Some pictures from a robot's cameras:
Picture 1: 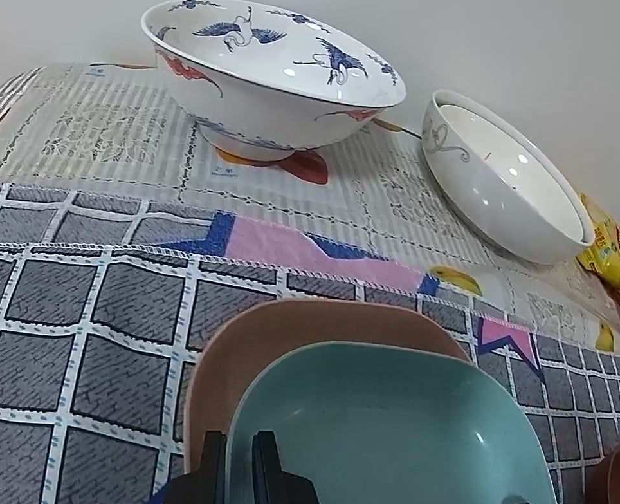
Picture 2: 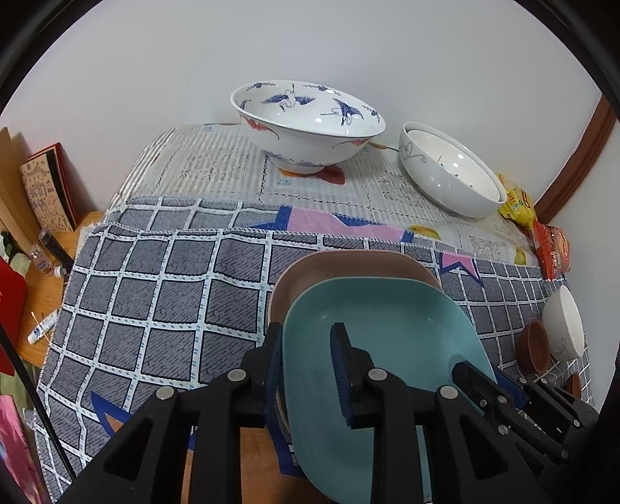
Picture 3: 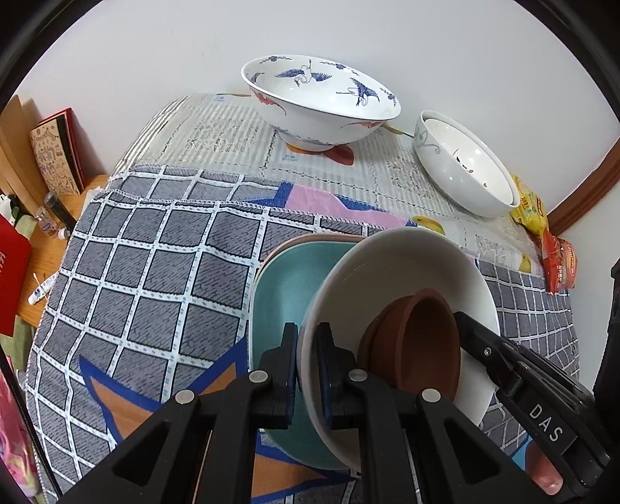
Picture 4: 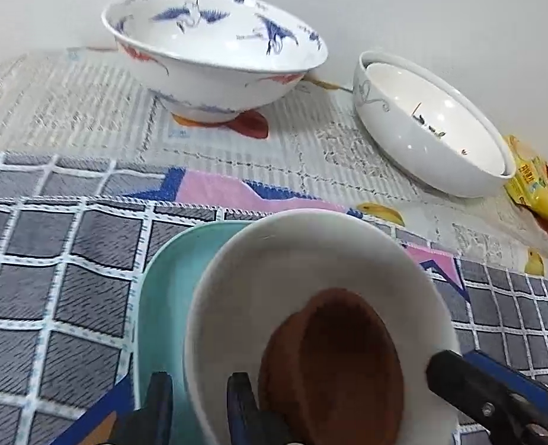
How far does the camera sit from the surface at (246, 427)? The depth is 7.9 cm.
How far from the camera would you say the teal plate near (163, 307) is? The depth is 14.9 cm.
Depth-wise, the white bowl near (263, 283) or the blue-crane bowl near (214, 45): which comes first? The white bowl.
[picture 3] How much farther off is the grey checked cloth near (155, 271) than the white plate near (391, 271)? It's 2.3 cm farther away.
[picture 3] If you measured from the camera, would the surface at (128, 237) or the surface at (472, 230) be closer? The nearer one is the surface at (128, 237).
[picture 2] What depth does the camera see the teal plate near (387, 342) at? It's about 15.4 cm away.
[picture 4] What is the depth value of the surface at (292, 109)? The depth is 35.5 cm.
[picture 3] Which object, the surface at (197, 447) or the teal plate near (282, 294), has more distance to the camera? The teal plate near (282, 294) is further.
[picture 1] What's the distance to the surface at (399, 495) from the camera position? The camera is 13.1 cm from the surface at (399, 495).
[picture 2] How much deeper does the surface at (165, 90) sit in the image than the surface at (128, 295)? Looks like 9.6 cm.
